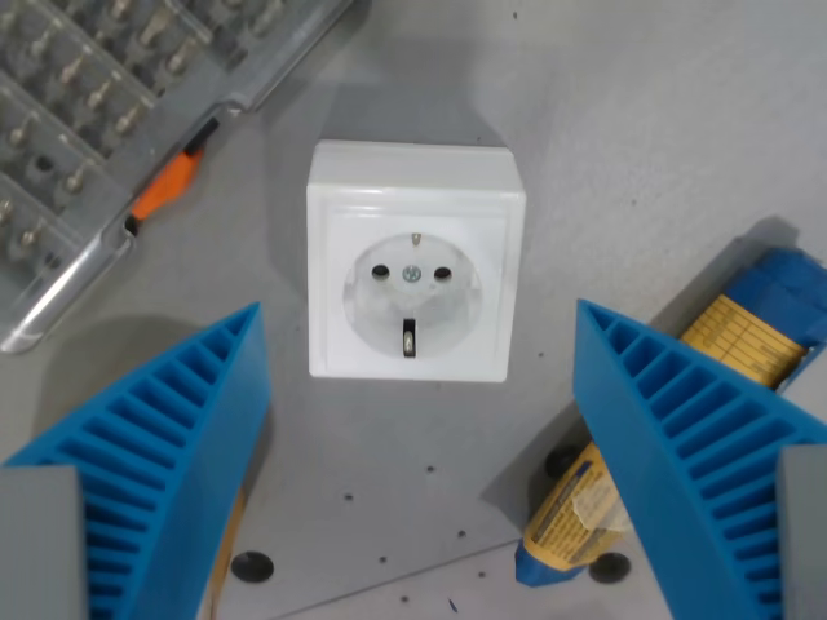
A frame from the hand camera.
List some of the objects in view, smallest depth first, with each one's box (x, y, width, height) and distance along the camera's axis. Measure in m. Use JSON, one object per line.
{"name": "clear plastic organizer case", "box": [0, 0, 350, 353], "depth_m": 0.226}
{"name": "white power socket", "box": [308, 141, 218, 240], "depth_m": 0.232}
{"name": "yellow and blue bottle", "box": [516, 249, 311, 337], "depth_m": 0.258}

